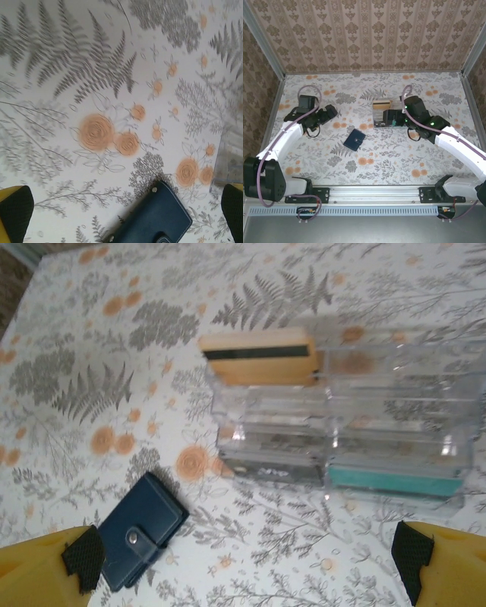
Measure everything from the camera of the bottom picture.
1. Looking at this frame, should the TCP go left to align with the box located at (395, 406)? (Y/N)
N
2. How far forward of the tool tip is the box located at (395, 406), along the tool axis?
around 0.192 m
